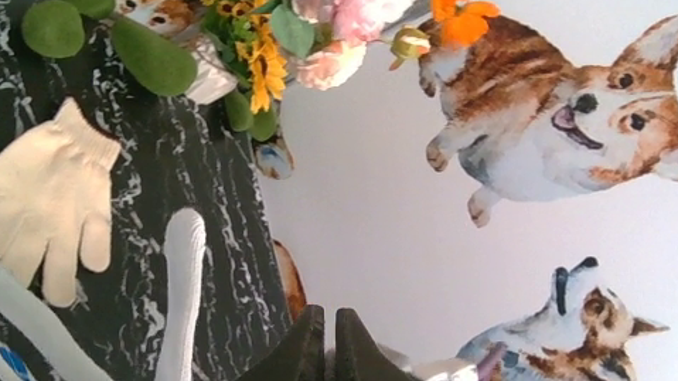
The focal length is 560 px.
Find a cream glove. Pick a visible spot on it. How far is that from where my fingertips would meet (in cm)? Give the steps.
Where the fingertips would meet: at (328, 319), depth ≈ 14.9 cm
Cream glove: at (41, 189), depth ≈ 49.6 cm
Ahead = object depth − fingertip depth = 49.6 − 14.9 = 34.7 cm
Right of the fingertips ≈ -26.0 cm
Down from the fingertips ≈ -7.3 cm
Distance = √(ahead² + right² + down²) = √(34.7² + (-26.0)² + (-7.3)²) = 44.0 cm
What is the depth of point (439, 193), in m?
0.78
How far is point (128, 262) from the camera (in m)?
0.57
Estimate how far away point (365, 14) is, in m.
0.34
